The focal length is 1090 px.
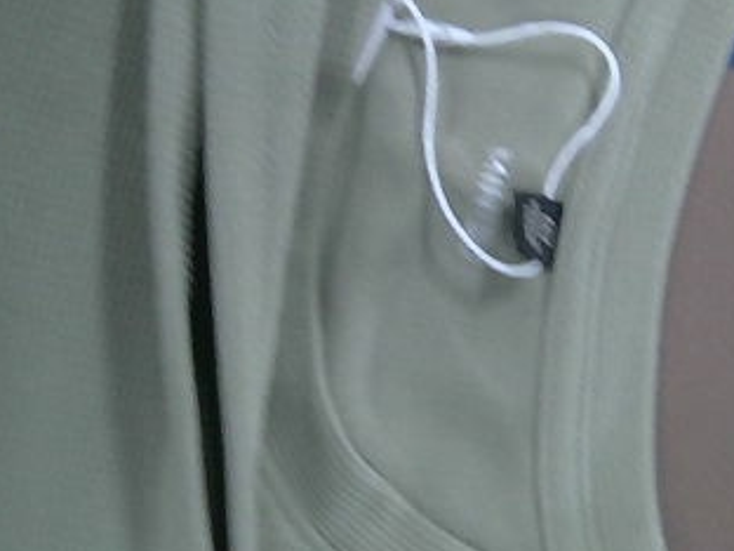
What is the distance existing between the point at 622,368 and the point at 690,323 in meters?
0.02

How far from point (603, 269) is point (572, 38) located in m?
0.05

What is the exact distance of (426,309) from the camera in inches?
9.15

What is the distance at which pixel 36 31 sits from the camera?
22.5cm

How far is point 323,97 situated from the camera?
0.752ft

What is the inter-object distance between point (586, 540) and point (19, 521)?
119 millimetres

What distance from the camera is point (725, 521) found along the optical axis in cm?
23.8

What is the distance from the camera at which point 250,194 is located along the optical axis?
22.9cm

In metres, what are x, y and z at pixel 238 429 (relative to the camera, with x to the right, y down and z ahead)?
(-0.027, 0.032, 0.227)

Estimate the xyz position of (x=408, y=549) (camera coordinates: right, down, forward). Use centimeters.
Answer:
(0.9, 5.9, 23.1)

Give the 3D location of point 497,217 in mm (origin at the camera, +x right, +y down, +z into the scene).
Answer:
(28, -12, 233)

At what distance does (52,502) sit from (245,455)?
0.130 ft

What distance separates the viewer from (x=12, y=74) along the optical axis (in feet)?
0.74

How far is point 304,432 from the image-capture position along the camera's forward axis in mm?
229

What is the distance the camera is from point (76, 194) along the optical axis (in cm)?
22.6

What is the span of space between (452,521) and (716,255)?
8.3 cm

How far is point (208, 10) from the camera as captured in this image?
0.23 meters

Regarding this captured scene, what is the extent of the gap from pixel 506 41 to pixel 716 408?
3.66 inches
